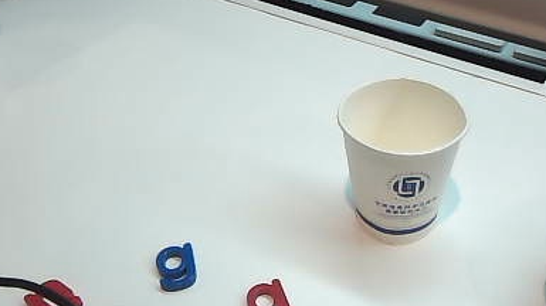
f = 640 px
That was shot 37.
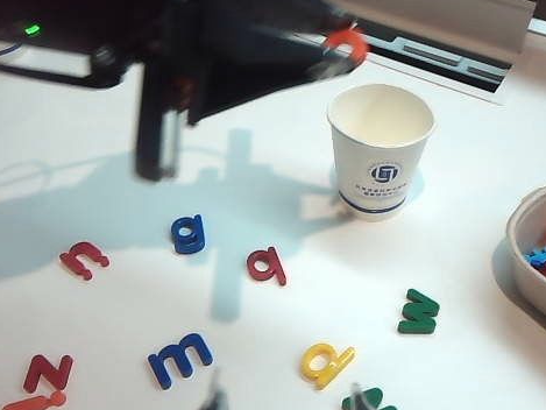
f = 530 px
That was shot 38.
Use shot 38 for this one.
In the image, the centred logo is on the right.
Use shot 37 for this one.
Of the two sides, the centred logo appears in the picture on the right.
